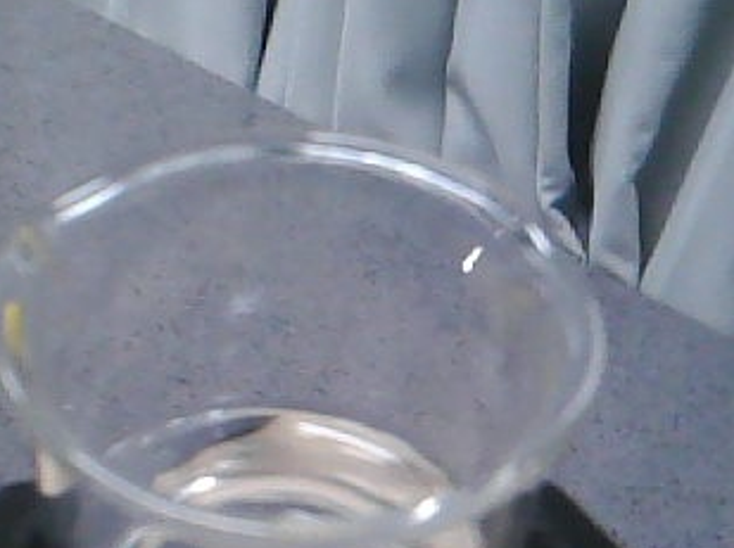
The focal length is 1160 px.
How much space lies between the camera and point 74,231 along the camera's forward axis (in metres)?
0.103

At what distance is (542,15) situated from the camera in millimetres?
501

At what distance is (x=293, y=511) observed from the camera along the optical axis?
0.130 metres

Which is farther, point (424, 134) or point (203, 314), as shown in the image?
point (424, 134)

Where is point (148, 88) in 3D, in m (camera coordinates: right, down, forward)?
(-0.116, -0.099, 0.610)

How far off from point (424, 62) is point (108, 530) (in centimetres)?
50.5

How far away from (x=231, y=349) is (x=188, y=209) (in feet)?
0.060

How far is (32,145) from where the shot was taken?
536 mm

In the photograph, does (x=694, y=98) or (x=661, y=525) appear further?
(x=694, y=98)

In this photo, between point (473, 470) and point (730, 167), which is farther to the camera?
point (730, 167)

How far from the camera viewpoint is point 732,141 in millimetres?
496

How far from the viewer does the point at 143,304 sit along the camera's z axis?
11.6 cm

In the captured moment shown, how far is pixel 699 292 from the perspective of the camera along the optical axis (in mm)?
538

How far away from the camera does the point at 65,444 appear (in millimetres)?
88

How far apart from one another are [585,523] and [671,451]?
0.367 meters

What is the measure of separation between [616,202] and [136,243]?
44.7 centimetres

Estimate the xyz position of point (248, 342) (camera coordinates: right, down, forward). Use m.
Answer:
(-0.013, 0.007, 0.124)

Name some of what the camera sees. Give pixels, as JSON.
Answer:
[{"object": "small clear glass beaker", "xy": [293, 494]}]
